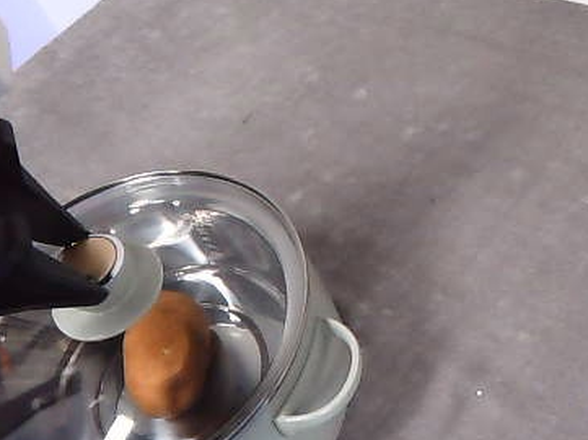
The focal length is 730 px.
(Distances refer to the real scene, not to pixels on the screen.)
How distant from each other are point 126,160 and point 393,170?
11.05 inches

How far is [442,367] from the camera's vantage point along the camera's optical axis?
532 millimetres

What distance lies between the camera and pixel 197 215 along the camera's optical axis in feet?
1.759

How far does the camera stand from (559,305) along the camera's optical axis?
1.761ft

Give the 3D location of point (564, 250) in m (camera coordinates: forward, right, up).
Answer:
(0.564, 0.212, -0.024)

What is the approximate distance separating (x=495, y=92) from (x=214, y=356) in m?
0.363

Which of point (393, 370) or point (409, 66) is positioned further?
point (409, 66)

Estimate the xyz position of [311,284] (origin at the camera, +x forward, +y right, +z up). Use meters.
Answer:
(0.454, 0.011, -0.040)

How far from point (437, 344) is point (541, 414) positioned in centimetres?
9.1

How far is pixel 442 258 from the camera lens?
590 millimetres

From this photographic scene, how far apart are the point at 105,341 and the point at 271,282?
14.3 centimetres

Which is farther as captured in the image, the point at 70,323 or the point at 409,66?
the point at 409,66

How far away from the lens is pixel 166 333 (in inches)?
19.33

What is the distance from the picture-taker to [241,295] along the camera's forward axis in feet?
1.832

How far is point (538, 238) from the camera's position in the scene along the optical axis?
0.577m

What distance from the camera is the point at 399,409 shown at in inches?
20.52

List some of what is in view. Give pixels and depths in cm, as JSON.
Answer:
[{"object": "orange-brown potato", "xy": [168, 354], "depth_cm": 48.3}]

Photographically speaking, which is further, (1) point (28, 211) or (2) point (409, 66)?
(2) point (409, 66)
